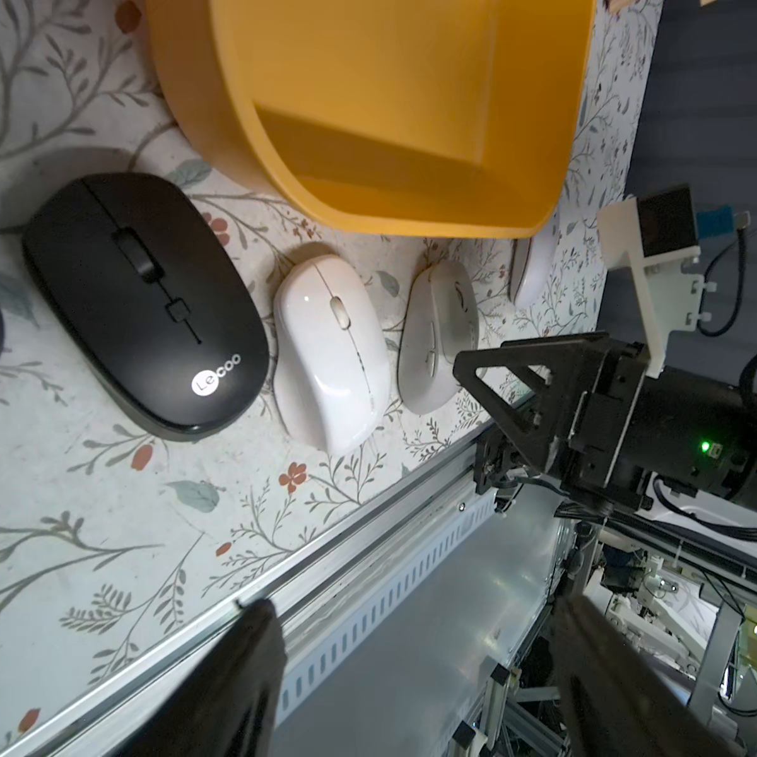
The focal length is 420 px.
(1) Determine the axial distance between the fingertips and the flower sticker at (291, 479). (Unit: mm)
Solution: 131mm
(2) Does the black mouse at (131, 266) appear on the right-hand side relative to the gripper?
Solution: No
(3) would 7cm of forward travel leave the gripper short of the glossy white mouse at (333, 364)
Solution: Yes
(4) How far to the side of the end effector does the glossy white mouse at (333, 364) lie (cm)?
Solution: 3.8cm to the left
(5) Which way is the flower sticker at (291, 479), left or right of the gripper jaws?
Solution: Left
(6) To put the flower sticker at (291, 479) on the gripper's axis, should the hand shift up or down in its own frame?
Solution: Down
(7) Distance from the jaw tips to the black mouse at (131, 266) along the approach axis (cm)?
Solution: 7.4cm
